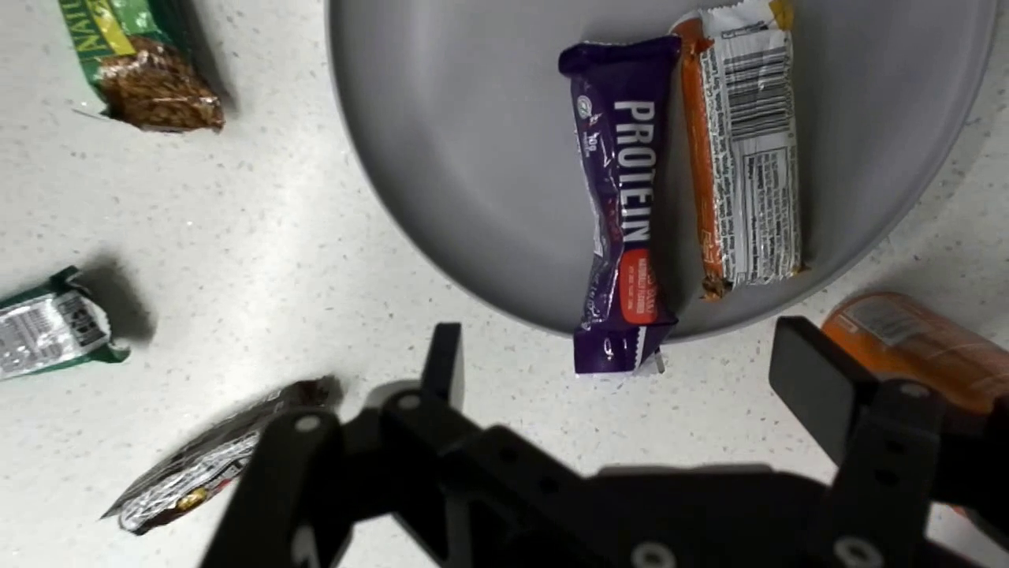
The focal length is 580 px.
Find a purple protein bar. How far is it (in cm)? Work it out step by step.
Location: (621, 73)
Endpoints: (618, 45), (636, 367)
Span in the image = √((636 - 618)² + (367 - 45)²) = 323 px
True span ≈ 13.5 cm
Depth = focal length · true span / span in the image = 580 · 13.5 / 323 = 24.2 cm
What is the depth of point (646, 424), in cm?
30.1
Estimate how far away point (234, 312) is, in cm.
28.6
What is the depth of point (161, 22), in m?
0.23
